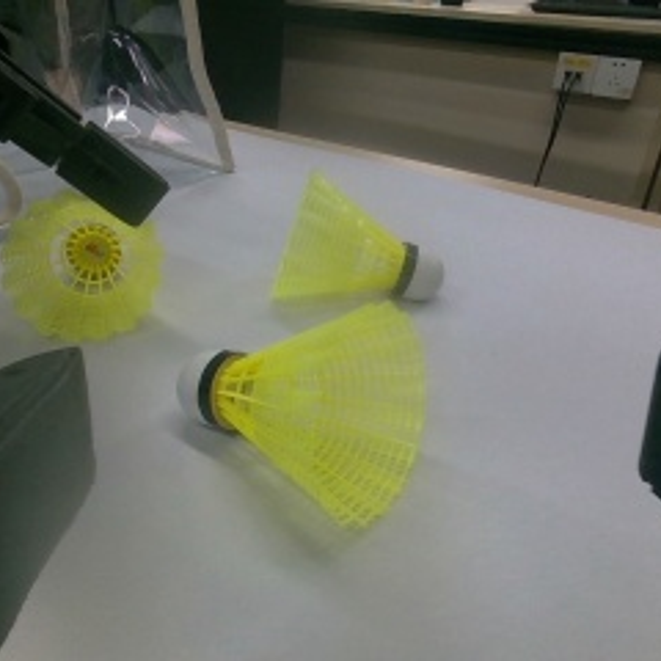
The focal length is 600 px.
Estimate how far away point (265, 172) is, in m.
0.478
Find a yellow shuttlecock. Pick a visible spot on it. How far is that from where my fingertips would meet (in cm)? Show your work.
Where the fingertips would meet: pixel (360, 364), depth ≈ 11.2 cm
Yellow shuttlecock: pixel (337, 447), depth ≈ 19.7 cm
Ahead = object depth - fingertip depth = 19.7 - 11.2 = 8.5 cm
Right of the fingertips ≈ -0.1 cm
Down from the fingertips ≈ 3.2 cm
Distance = √(ahead² + right² + down²) = √(8.5² + (-0.1)² + 3.2²) = 9.1 cm
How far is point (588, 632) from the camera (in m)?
0.151
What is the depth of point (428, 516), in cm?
18.2
